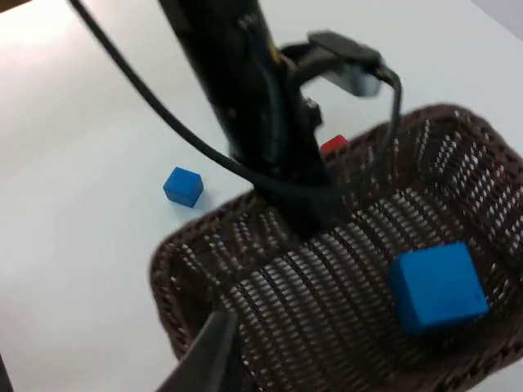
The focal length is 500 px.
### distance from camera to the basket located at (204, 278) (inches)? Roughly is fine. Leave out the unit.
18

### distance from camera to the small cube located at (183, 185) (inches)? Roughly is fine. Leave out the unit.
20

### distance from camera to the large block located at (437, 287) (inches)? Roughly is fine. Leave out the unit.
16

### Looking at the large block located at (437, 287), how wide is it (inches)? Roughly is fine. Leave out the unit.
3

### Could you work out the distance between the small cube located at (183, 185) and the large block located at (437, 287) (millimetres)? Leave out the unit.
262

